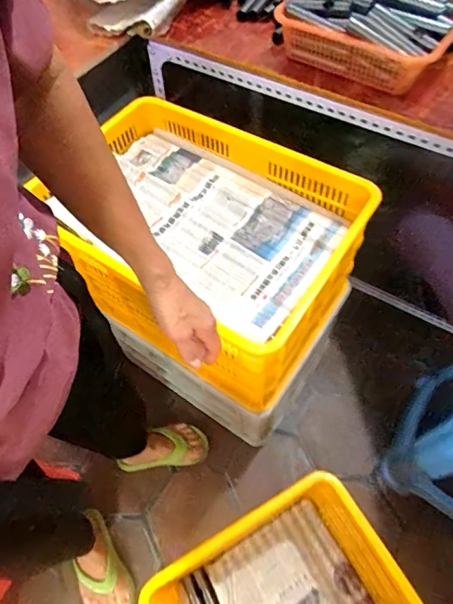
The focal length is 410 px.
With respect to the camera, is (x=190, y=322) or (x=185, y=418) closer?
(x=190, y=322)

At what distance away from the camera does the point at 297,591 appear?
2.895 feet

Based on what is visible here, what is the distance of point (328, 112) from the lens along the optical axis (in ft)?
2.80

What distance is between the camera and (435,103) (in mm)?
741

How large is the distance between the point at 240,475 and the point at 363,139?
86.7 cm

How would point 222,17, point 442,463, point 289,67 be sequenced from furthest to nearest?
point 222,17, point 289,67, point 442,463

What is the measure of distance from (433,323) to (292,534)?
25.63 inches

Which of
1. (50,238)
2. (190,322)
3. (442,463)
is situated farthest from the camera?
(442,463)

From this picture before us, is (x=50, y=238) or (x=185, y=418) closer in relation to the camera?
(x=50, y=238)

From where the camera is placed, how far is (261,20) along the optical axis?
931 mm

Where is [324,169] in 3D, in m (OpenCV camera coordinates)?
(0.189, -0.256, 0.783)

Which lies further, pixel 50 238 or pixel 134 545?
pixel 134 545

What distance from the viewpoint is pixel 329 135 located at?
91.2 cm

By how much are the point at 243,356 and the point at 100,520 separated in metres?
0.67

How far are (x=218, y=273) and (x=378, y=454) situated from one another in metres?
0.67

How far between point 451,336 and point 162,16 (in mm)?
1070

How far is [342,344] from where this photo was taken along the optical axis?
121.9 centimetres

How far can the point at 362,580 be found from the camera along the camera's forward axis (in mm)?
893

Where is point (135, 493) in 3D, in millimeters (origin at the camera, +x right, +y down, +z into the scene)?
(-241, 506, 1072)

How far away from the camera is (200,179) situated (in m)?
0.91

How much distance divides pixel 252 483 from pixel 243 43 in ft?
3.80

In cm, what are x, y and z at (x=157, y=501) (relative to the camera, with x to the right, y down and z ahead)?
(-18.1, 52.1, 106.4)

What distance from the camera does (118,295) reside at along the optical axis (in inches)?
32.92
